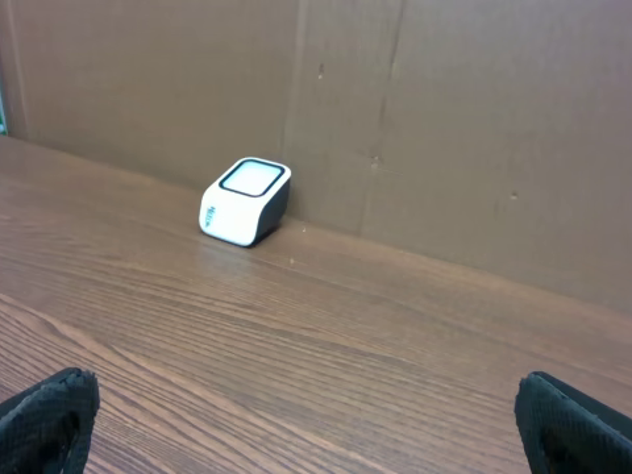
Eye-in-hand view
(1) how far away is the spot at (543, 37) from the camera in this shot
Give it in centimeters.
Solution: 49.2 cm
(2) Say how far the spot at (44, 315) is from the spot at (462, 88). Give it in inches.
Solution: 21.0 in
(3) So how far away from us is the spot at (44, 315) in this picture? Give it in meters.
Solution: 0.395 m
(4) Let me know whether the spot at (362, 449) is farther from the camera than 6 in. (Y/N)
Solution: Y
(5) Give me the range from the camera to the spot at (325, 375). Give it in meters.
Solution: 0.375 m
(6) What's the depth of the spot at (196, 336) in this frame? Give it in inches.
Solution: 15.7 in
